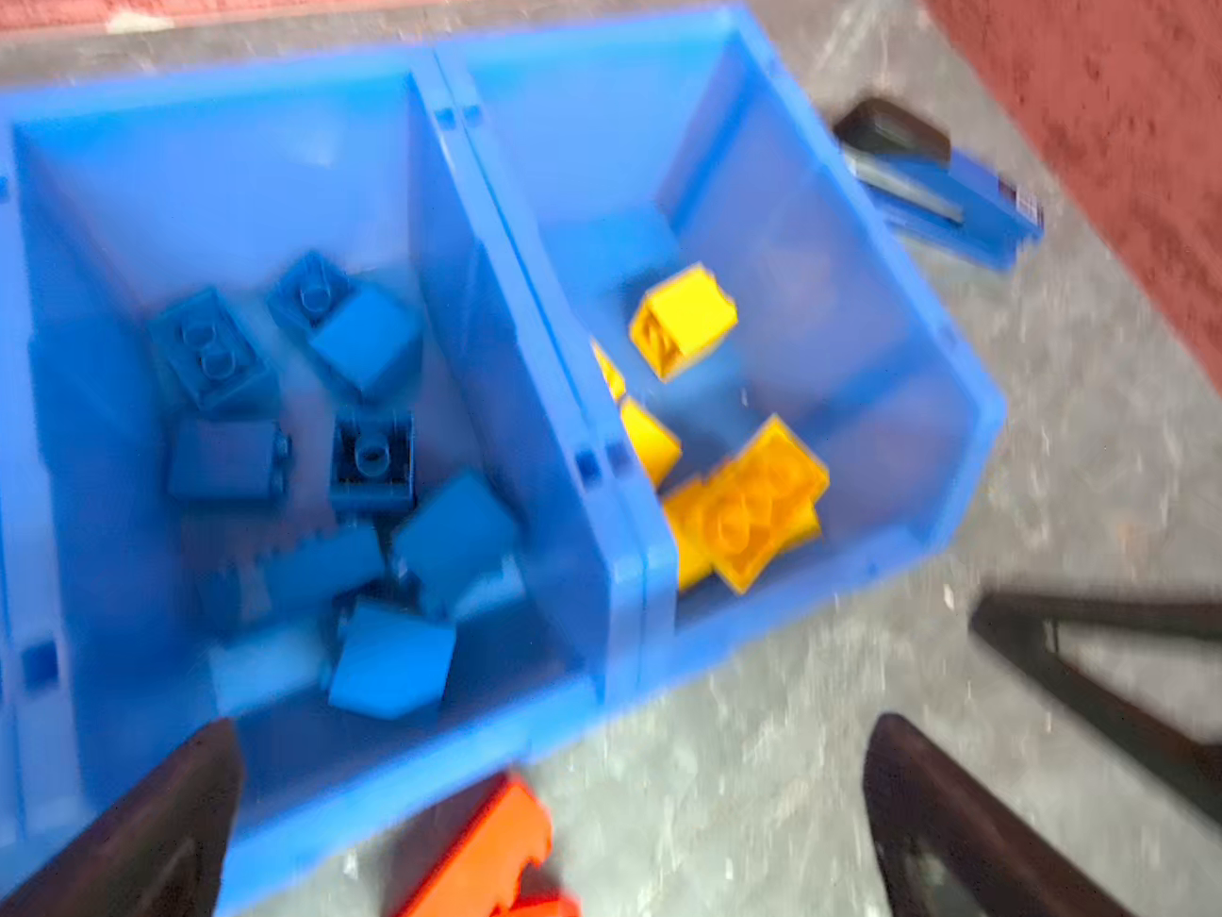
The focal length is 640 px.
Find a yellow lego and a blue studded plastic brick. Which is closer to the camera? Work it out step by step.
Yellow lego: pixel (686, 314), depth ~ 31.4 cm
Blue studded plastic brick: pixel (398, 648), depth ~ 23.1 cm
Compare the depths: 23.1 < 31.4
Answer: blue studded plastic brick
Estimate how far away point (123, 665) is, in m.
0.17
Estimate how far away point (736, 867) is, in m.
0.25
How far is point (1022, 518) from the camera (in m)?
0.35
